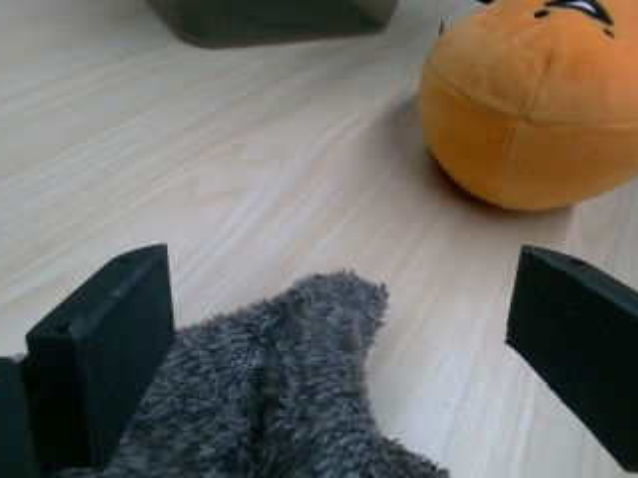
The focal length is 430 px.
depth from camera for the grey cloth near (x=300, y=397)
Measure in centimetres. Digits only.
10.8
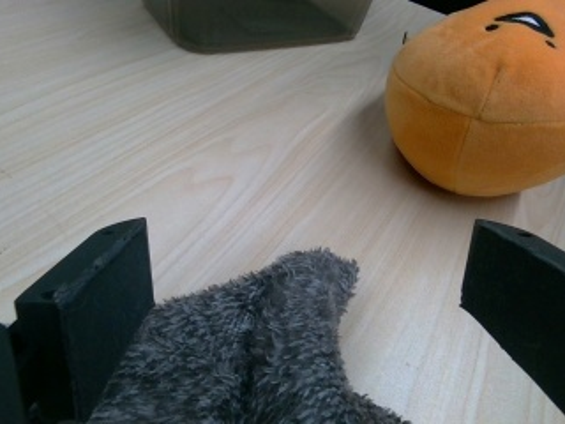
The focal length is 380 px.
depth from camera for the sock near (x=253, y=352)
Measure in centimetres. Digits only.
13.0
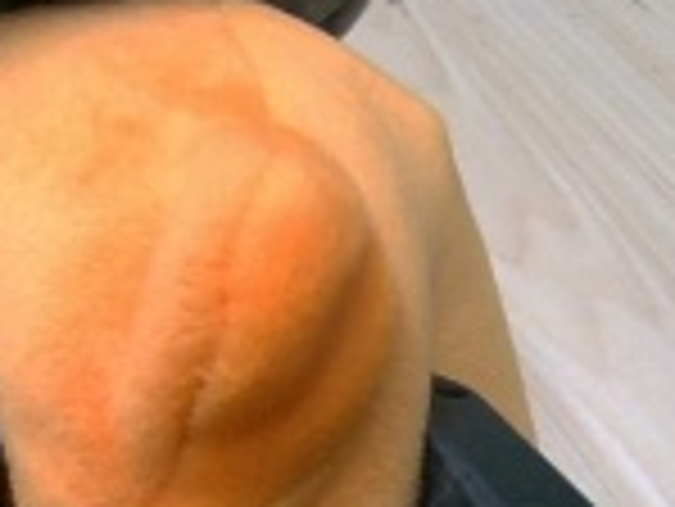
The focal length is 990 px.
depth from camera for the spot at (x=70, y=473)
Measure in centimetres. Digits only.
7.4
